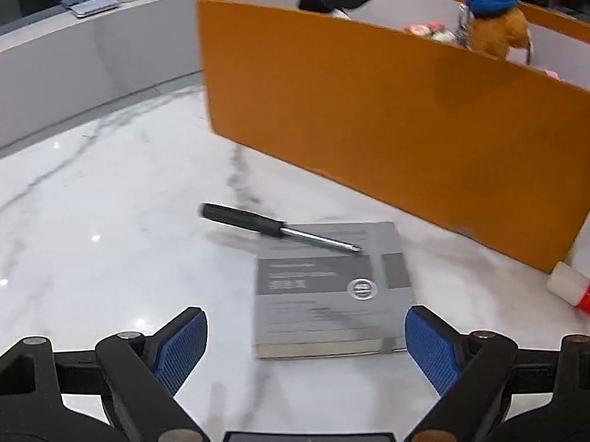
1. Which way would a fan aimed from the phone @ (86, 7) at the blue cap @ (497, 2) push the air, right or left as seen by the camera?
right
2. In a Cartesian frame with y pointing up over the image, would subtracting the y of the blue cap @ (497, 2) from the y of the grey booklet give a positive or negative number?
negative
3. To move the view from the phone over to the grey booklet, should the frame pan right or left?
right
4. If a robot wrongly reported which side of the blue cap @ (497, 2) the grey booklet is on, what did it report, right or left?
right
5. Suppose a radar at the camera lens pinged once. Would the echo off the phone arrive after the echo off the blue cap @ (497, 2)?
yes
